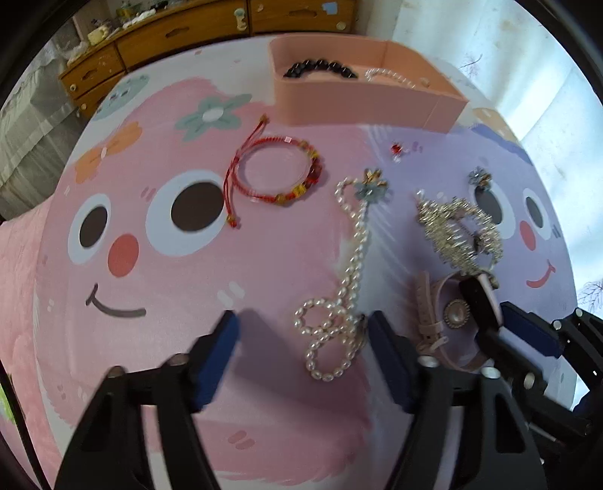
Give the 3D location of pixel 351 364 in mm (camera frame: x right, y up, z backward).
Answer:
(29, -62, -120)

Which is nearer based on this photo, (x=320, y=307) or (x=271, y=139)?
(x=320, y=307)

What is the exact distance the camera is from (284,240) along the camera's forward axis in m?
0.142

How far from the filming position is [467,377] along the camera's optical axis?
62mm

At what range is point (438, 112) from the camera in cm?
15.6

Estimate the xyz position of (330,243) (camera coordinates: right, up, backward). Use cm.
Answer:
(1.9, 0.7, -14.2)

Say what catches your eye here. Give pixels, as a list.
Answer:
- pearl necklace (340,297)

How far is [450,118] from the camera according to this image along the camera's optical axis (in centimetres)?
16.2

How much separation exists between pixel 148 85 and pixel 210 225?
287 millimetres

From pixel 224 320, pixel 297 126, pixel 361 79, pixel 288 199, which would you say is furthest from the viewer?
pixel 361 79

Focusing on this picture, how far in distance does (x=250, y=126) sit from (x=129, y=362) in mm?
205

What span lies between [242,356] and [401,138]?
210 mm

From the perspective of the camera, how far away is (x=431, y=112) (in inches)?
6.19

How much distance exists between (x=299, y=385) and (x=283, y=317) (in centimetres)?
4.1

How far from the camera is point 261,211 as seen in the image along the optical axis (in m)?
0.147

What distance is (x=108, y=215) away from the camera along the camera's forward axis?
14.6 centimetres

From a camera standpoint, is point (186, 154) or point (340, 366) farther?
point (186, 154)

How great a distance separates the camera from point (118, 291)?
0.419 ft
